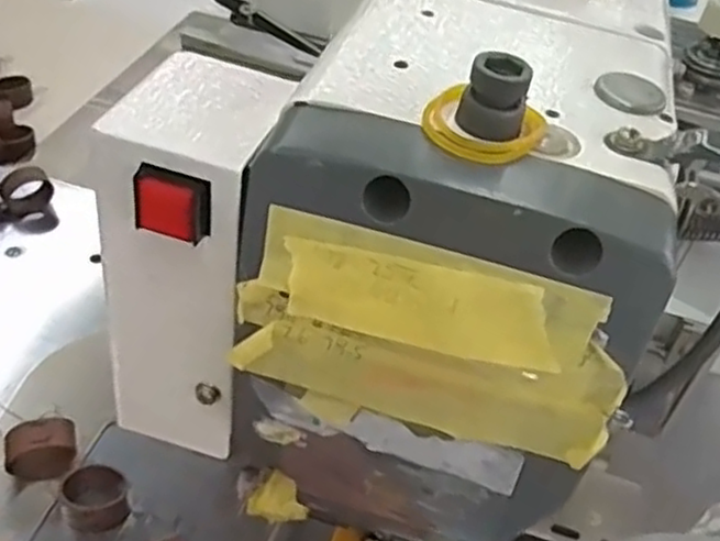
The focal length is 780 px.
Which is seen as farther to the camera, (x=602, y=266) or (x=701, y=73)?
(x=701, y=73)

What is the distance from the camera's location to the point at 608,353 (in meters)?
0.198

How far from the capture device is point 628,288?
19.0cm

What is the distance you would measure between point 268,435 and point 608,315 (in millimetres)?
114

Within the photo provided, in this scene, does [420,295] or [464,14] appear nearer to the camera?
[420,295]

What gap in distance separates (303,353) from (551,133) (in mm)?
92

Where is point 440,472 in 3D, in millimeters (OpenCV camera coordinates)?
(25, 62, 242)

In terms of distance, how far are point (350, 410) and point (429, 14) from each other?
0.130 metres

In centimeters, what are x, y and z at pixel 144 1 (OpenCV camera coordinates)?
(-31.4, -39.2, 114.2)

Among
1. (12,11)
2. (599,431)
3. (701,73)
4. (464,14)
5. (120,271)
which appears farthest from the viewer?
(12,11)

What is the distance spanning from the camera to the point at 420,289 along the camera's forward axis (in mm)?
202

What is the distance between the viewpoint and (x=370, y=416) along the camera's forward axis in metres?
0.234

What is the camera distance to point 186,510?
0.396m

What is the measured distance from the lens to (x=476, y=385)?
215 mm

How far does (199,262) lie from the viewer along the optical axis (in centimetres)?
22.5

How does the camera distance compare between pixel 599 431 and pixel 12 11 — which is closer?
pixel 599 431

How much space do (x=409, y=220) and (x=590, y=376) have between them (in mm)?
63

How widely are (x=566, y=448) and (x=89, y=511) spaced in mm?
251

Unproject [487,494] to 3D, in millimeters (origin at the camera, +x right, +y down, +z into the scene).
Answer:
(39, 69, 242)

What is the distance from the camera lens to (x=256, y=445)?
257mm

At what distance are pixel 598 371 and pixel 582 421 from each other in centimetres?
1.8

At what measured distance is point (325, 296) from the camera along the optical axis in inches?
8.28

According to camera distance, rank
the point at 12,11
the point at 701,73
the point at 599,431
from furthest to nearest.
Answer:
the point at 12,11 → the point at 701,73 → the point at 599,431
